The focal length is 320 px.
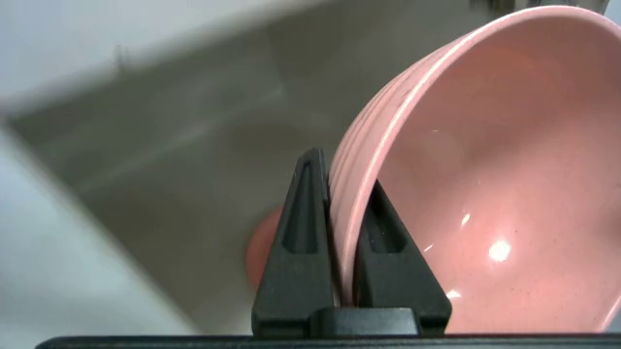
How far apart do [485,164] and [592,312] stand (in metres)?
0.076

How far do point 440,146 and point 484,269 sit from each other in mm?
67

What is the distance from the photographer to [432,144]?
150mm

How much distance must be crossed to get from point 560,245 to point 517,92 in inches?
3.07

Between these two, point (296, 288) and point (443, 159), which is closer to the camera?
point (296, 288)

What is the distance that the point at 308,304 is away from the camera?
6.5 cm

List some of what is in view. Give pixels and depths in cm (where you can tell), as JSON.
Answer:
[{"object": "pink plate", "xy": [259, 249]}, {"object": "cabinet floor", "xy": [175, 174]}, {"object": "pink bowl", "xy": [485, 174], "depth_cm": 16.0}]

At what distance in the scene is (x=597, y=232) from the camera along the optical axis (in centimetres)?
14.5

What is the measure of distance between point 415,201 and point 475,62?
6.8 centimetres

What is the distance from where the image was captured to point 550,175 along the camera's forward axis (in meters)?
0.150

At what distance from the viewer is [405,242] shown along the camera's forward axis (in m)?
0.078

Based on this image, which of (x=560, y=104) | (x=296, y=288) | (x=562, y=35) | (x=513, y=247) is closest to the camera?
(x=296, y=288)

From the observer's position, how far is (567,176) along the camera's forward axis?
5.78 inches

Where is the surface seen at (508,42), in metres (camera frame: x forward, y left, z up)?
(0.105, -0.065, 0.045)

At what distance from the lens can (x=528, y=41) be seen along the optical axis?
104 mm

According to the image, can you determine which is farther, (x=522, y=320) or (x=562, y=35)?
(x=522, y=320)

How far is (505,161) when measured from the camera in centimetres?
15.5

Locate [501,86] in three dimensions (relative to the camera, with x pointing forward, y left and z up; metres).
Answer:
(0.130, -0.077, 0.038)
